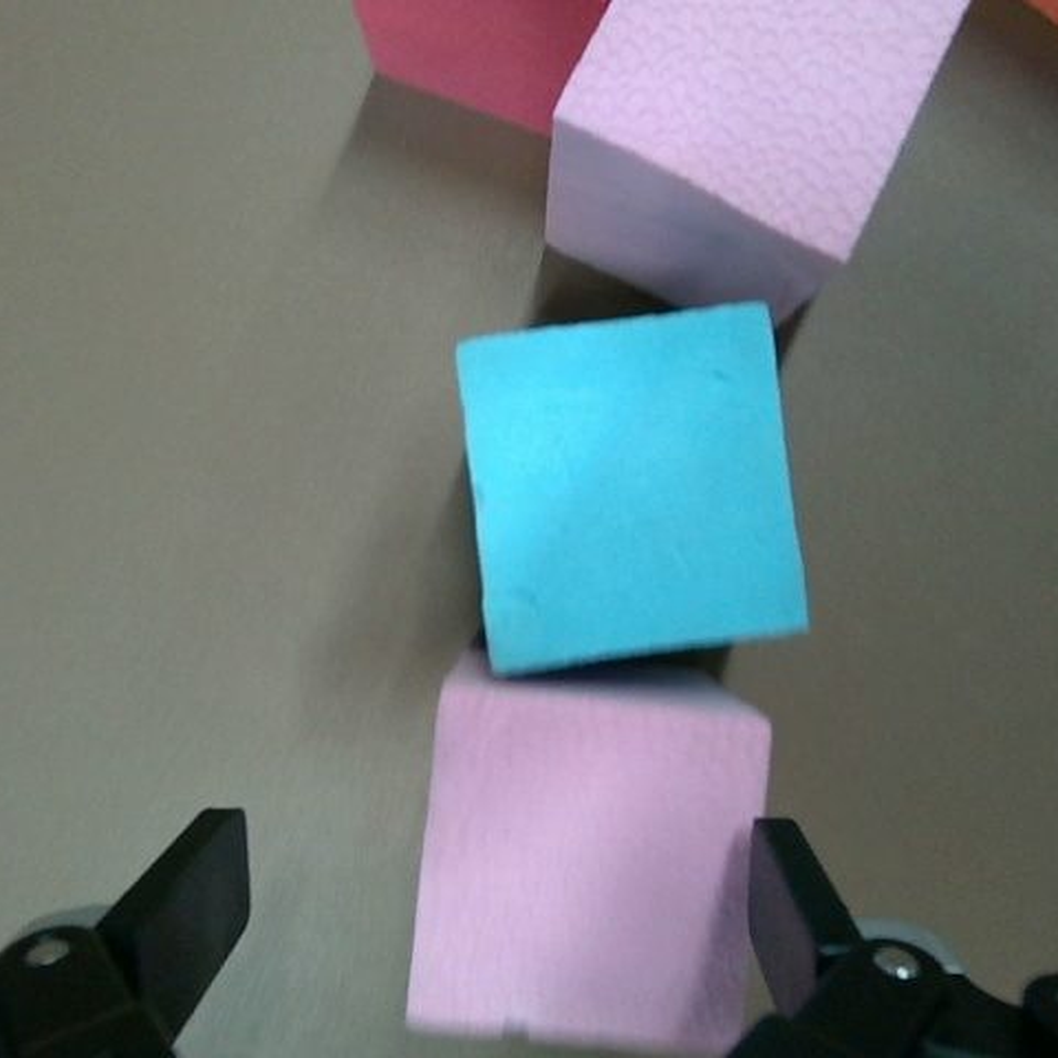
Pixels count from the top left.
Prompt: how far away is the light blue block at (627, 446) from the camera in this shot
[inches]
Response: 6.2 inches

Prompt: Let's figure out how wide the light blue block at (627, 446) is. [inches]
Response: 2.2 inches

